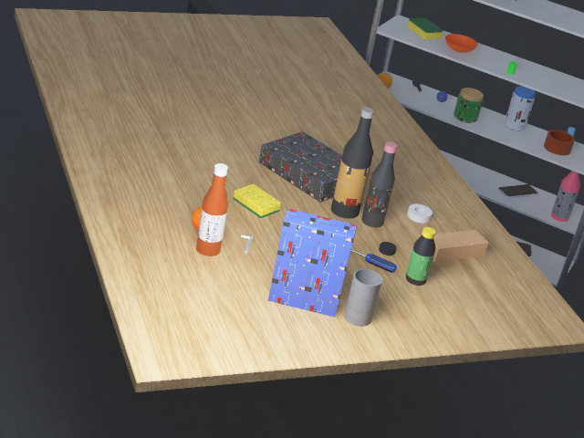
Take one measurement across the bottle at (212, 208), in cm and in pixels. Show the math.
Physical span ≈ 5.8 cm
Edge pixels: (201, 207), (226, 211)
Span in the image = √((226 - 201)² + (211 - 207)²) = 25 px
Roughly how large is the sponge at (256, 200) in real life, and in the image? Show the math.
Physical span ≈ 11.3 cm
Edge pixels: (239, 189), (274, 212)
Span in the image = √((274 - 239)² + (212 - 189)²) = 42 px
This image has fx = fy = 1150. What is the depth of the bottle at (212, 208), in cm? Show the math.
Depth = focal length · physical span / span in the image = 1150 · 5.8 / 25 = 266.8 cm
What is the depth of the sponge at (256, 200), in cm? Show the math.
Depth = focal length · physical span / span in the image = 1150 · 11.3 / 42 = 309.4 cm
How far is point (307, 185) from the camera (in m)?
3.073
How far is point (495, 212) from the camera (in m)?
4.458
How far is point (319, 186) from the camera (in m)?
3.043
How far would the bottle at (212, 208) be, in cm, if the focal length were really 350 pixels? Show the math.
Depth = focal length · physical span / span in the image = 350 · 5.8 / 25 = 81.2 cm
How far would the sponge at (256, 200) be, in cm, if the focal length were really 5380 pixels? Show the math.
Depth = focal length · physical span / span in the image = 5380 · 11.3 / 42 = 1447.5 cm
